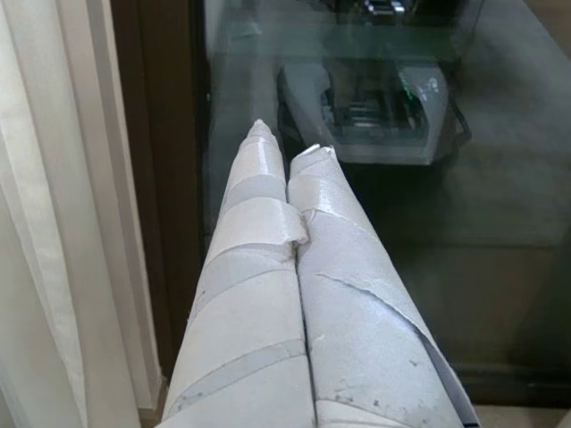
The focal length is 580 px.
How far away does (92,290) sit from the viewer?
804 mm

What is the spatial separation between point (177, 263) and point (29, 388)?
12.68 inches

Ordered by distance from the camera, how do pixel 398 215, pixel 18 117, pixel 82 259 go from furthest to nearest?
pixel 398 215 > pixel 82 259 > pixel 18 117

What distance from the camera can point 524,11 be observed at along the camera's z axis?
2.506ft

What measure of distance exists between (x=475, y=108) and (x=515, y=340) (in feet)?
1.947

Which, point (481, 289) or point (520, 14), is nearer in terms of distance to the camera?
point (520, 14)

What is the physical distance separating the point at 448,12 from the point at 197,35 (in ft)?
1.066

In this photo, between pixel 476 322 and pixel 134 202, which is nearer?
pixel 134 202

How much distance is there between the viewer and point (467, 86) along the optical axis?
0.835 metres

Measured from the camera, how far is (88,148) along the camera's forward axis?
2.329 ft

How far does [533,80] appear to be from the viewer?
0.833 m

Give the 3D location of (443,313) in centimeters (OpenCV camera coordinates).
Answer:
(30.8, 19.7, 117.0)

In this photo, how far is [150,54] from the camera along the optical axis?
2.465 feet

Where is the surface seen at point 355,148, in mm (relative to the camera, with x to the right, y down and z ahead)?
(103, -99, 899)

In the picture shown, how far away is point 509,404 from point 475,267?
1.393 feet

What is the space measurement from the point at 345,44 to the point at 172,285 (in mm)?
543

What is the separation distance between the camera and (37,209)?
2.055ft

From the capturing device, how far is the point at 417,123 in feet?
2.864

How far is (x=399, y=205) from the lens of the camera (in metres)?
0.979

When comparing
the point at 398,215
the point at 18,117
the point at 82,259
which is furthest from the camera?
the point at 398,215

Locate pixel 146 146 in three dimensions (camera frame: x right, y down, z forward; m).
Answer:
(-0.210, -0.099, 0.851)

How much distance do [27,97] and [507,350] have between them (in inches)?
42.62

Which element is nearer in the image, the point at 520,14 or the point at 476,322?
the point at 520,14
